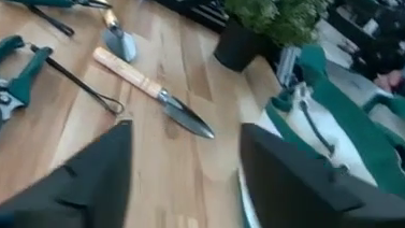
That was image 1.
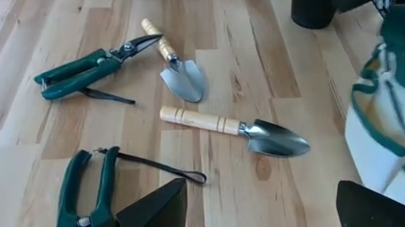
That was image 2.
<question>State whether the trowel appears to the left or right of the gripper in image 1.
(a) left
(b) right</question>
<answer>a</answer>
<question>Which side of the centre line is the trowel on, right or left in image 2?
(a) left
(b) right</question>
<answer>b</answer>
